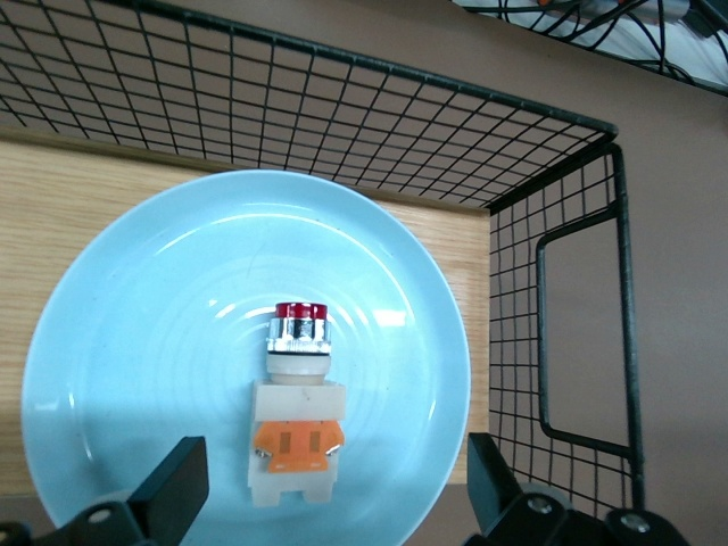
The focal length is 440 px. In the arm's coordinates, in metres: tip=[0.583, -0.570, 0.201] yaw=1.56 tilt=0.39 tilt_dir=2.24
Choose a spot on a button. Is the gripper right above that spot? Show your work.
Button: pixel (298, 410)
Where the gripper would land: (322, 429)
Offset right in the image ≈ -0.010 m
Offset up in the image ≈ 0.009 m
Image right, in the arm's axes = (cos(yaw), sin(yaw)) = (cos(1.56), sin(1.56)) = (0.011, 1.000)
Image up, in the arm's axes = (-sin(yaw), cos(yaw)) = (-1.000, 0.011)
Move = offset right · image right + offset up · image up = -0.010 · (0.011, 1.000) + 0.009 · (-1.000, 0.011) = (-0.009, -0.010) m
New position = tip + move = (0.583, -0.570) + (-0.009, -0.010) = (0.574, -0.580) m
Distance to move = √((-0.009)² + (-0.010)²) = 0.013 m
Lined up (within 0.02 m)? 0.013 < 0.02, so yes
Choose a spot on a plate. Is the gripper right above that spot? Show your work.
Plate: pixel (125, 341)
Where the gripper would land: (322, 429)
Offset right in the image ≈ -0.083 m
Offset up in the image ≈ 0.039 m
Image right, in the arm's axes = (cos(yaw), sin(yaw)) = (cos(1.56), sin(1.56)) = (0.011, 1.000)
Image up, in the arm's axes = (-sin(yaw), cos(yaw)) = (-1.000, 0.011)
Move = offset right · image right + offset up · image up = -0.083 · (0.011, 1.000) + 0.039 · (-1.000, 0.011) = (-0.040, -0.083) m
New position = tip + move = (0.583, -0.570) + (-0.040, -0.083) = (0.543, -0.653) m
Distance to move = √((-0.040)² + (-0.083)²) = 0.092 m
Lined up (within 0.02 m)? 0.092 ≥ 0.02, so no
